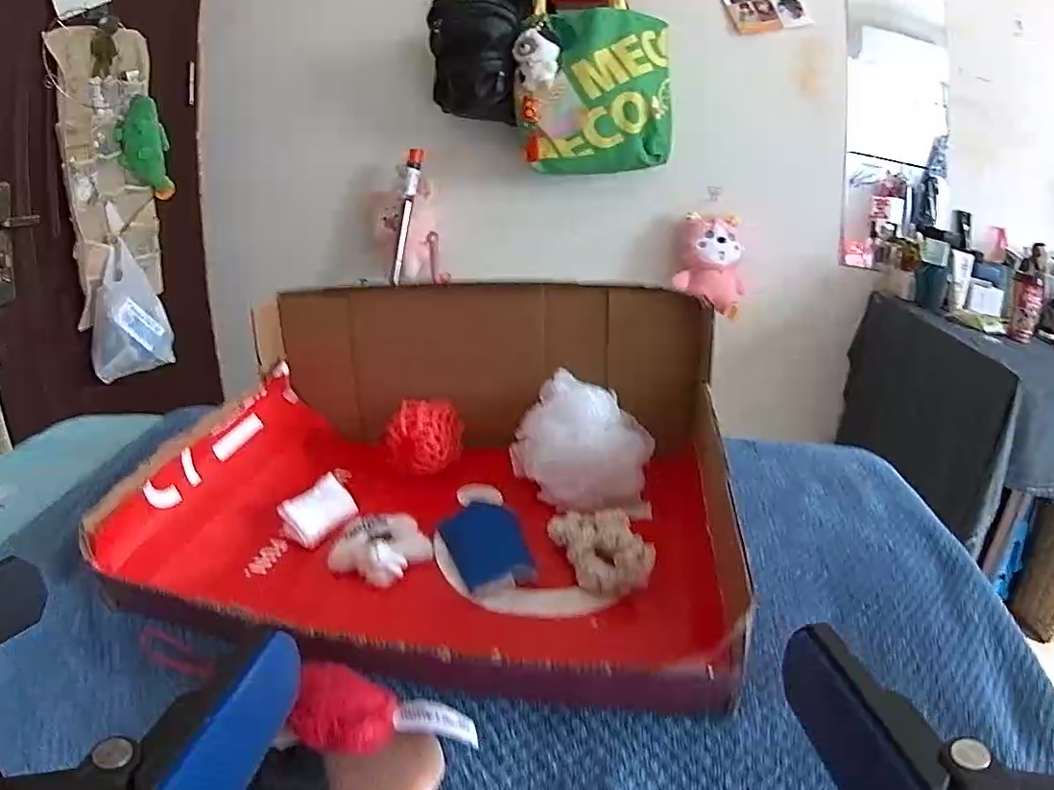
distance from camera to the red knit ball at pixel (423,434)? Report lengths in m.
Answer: 0.405 m
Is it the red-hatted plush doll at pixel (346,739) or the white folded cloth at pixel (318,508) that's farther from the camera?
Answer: the white folded cloth
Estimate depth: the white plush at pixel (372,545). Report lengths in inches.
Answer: 12.8 in
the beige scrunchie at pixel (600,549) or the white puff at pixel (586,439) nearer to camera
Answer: the beige scrunchie
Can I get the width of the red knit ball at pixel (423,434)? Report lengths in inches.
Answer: 2.4 in
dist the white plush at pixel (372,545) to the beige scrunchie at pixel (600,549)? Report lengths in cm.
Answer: 13.0 cm
